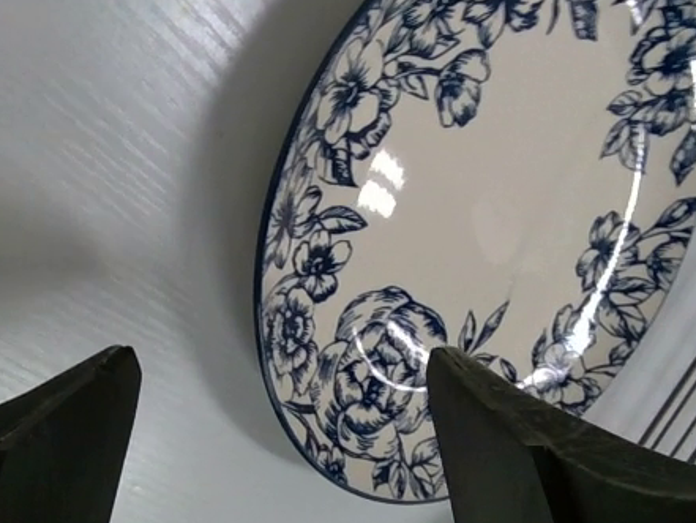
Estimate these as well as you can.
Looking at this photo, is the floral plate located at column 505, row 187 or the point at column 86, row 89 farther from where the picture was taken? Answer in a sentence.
The floral plate located at column 505, row 187 is deeper.
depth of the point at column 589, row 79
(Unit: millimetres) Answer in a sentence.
I'd estimate 233 millimeters.
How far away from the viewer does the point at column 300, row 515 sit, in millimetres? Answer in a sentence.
It's roughly 233 millimeters from the lens.
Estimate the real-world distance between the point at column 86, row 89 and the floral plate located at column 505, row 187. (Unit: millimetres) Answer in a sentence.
It comes to 147 millimeters.
